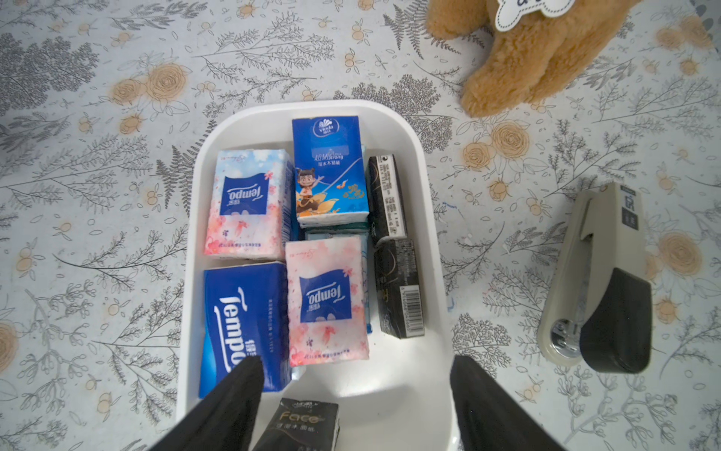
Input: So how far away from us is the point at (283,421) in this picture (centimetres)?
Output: 17 cm from the camera.
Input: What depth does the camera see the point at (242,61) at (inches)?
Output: Looks like 11 in.
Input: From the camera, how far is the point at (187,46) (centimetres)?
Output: About 28 cm from the camera.
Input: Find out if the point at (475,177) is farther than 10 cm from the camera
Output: yes
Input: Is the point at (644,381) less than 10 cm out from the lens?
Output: no
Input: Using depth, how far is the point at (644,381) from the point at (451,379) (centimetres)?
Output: I'd say 25 cm.
